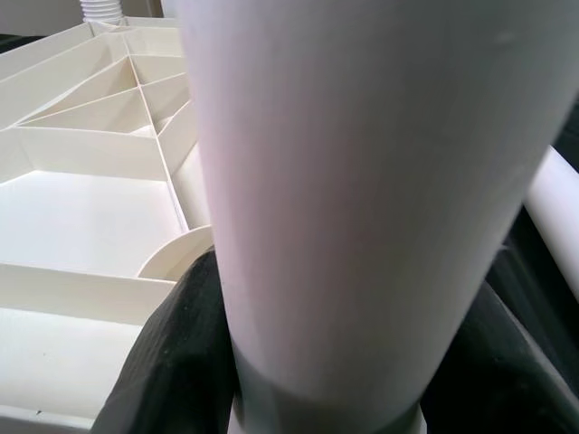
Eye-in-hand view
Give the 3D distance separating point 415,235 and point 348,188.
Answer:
1.2 cm
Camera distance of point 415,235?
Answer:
5.1 cm
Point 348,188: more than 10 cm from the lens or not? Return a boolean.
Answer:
false
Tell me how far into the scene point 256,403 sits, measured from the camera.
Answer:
6.3 cm
